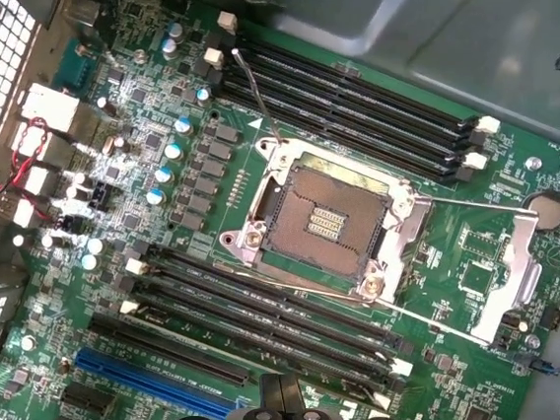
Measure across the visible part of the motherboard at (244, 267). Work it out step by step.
Real size ≈ 30.0 cm
Edge pixels: (19, 225), (557, 327)
Size in pixels = √((557 − 19)² + (327 − 225)²) = 548 px
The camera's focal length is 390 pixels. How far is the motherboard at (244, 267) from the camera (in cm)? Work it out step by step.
Depth = focal length × real size / size in pixels = 390 × 30.0 / 548 = 21.4 cm
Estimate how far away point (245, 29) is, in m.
0.22
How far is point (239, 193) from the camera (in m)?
0.22
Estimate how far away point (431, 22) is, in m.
0.17
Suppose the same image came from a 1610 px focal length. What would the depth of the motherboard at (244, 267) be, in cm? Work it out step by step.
Depth = focal length × real size / size in pixels = 1610 × 30.0 / 548 = 88.1 cm
